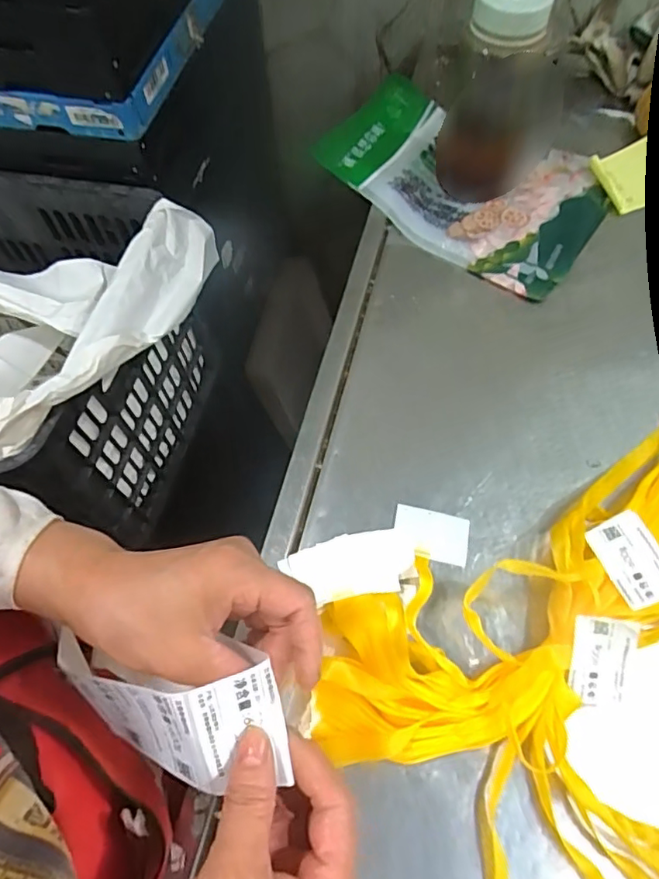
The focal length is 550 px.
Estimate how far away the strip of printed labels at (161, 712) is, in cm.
28.4
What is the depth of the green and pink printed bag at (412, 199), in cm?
60.8
